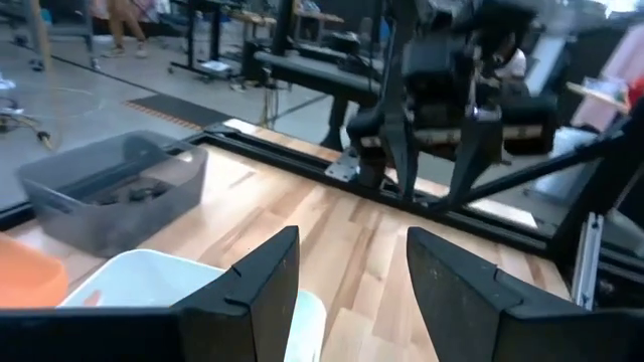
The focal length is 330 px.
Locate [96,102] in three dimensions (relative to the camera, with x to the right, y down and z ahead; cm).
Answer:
(-209.8, -75.2, 295.9)

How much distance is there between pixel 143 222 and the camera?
404 millimetres

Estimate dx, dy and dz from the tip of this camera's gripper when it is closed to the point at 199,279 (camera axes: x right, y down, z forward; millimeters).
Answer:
(-127, 70, 193)

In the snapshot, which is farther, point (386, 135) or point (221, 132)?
point (221, 132)

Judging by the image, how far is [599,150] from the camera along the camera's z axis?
48.1cm

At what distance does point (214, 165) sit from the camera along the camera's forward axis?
24.91 inches

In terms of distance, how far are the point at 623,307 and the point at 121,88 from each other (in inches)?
160.49

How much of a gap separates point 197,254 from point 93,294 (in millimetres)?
158

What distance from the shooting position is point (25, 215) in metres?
0.406

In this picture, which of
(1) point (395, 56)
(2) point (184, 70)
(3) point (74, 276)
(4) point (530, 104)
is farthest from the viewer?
(2) point (184, 70)

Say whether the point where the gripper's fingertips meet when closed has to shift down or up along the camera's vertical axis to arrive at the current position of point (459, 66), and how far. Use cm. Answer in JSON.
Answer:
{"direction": "up", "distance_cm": 11.7}

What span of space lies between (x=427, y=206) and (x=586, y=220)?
247mm

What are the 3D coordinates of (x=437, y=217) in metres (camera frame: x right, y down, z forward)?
(0.209, 0.063, 0.605)

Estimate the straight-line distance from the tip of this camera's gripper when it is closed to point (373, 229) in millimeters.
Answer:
446

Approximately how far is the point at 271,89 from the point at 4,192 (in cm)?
164.4

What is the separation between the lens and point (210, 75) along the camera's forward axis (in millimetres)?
4341

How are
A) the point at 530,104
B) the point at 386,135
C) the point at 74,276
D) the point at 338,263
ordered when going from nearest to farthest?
the point at 530,104
the point at 386,135
the point at 74,276
the point at 338,263

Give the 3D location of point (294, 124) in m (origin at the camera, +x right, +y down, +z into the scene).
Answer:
(-0.321, -0.631, 3.440)

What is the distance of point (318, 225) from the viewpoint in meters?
0.527

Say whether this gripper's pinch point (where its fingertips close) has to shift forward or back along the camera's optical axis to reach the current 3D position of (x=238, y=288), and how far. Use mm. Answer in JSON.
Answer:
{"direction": "back", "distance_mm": 45}

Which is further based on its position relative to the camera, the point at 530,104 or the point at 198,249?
the point at 198,249

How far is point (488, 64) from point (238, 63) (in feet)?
15.867

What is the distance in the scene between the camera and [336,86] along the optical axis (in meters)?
0.937

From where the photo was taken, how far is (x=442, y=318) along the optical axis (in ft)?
0.267

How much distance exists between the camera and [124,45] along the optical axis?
483.3cm

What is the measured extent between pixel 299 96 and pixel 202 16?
64.02 inches

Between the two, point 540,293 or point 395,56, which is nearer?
point 540,293
